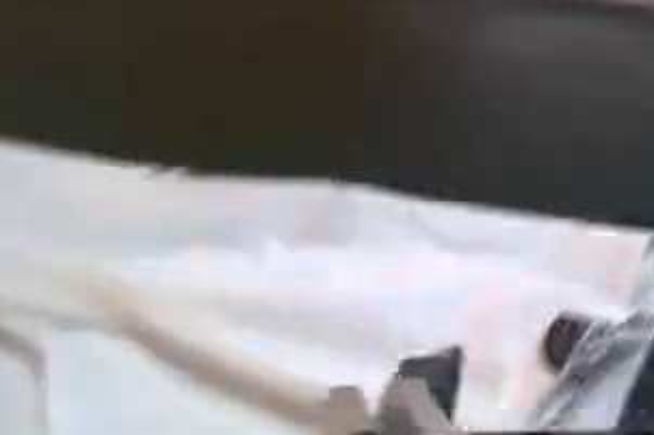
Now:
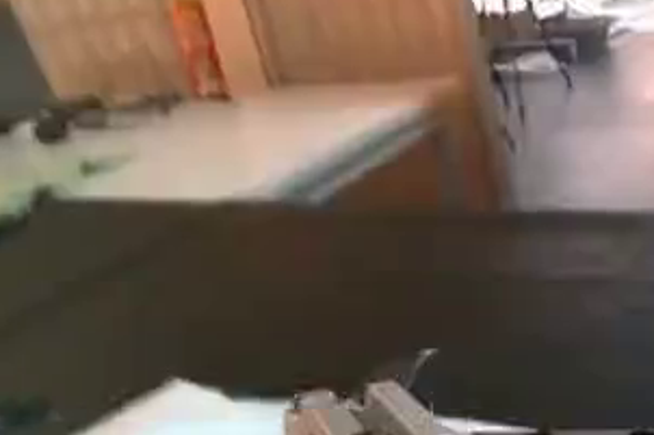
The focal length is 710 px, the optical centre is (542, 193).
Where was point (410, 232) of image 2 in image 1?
out of view
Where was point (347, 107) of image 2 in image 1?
out of view
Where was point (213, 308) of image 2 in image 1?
[2, 30]
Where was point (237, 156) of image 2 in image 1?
out of view
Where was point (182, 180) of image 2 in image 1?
out of view
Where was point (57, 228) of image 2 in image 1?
out of view
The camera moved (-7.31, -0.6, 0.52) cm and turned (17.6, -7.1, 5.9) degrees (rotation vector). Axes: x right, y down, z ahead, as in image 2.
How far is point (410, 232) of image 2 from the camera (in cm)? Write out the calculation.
Same point in image 1: out of view, so can't triangulate
Estimated depth: about 67.0 cm
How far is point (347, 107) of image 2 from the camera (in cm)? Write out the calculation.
Same point in image 1: out of view, so can't triangulate
Estimated depth: about 124.6 cm
